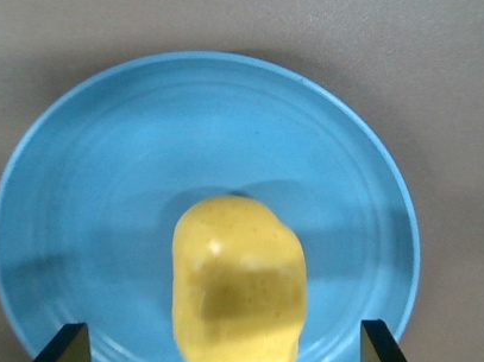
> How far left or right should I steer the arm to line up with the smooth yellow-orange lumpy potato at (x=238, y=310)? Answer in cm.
right 0.4
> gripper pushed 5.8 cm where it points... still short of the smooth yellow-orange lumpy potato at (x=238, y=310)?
no
